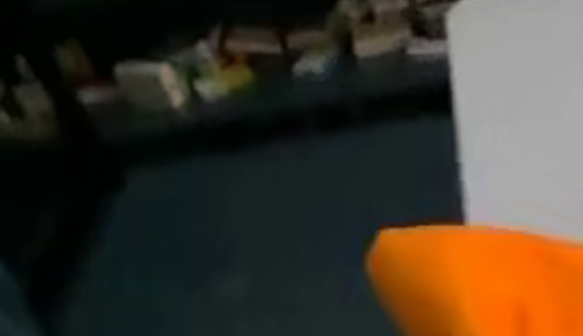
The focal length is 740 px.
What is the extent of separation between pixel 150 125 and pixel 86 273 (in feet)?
1.278

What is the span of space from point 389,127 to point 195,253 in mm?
540

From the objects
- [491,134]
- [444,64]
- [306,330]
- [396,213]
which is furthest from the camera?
[444,64]

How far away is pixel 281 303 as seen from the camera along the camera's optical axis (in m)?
1.473

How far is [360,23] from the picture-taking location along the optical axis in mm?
1847

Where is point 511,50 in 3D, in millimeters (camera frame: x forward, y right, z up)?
(483, 146, 79)

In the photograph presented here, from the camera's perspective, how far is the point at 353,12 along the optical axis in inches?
72.33

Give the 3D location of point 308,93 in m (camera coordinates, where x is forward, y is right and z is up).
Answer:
(1.822, 0.047, 0.175)

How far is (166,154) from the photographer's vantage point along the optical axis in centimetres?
200.8

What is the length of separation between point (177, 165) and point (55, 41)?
47.8 centimetres

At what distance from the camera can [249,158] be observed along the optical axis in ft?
6.177

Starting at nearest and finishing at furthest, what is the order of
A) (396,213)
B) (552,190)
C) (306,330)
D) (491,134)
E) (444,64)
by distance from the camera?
(552,190), (491,134), (306,330), (396,213), (444,64)

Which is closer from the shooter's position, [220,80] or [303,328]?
[303,328]

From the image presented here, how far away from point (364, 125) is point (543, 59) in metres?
1.380

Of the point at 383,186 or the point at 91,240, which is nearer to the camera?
the point at 383,186

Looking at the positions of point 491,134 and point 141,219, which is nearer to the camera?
point 491,134

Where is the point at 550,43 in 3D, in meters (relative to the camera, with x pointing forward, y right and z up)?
(0.477, 0.171, 0.083)

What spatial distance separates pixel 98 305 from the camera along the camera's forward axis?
64.77 inches

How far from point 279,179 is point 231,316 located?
40.3cm

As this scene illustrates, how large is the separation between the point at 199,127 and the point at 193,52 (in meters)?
0.219

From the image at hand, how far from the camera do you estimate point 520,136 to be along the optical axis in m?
0.415

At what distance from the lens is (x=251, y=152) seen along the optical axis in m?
1.905

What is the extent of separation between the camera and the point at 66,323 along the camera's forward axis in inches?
64.36
